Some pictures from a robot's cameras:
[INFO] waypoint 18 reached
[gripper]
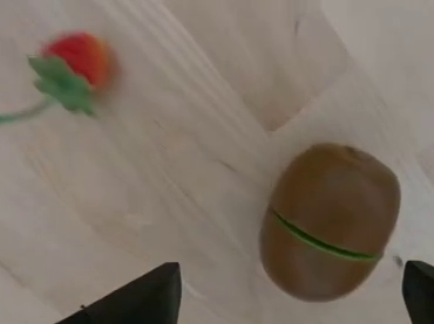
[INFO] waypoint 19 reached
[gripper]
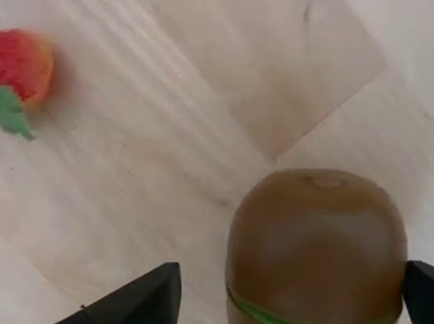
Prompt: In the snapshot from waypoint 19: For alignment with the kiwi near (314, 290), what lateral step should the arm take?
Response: right by 0.5 centimeters

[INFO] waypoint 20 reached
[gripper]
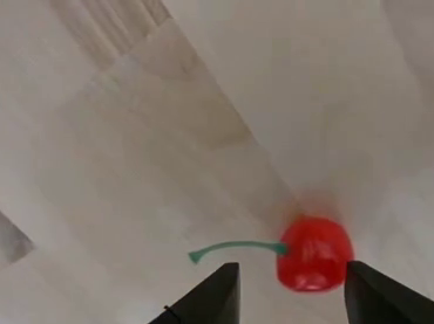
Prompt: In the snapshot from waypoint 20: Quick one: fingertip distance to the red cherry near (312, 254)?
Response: 2.0 centimeters

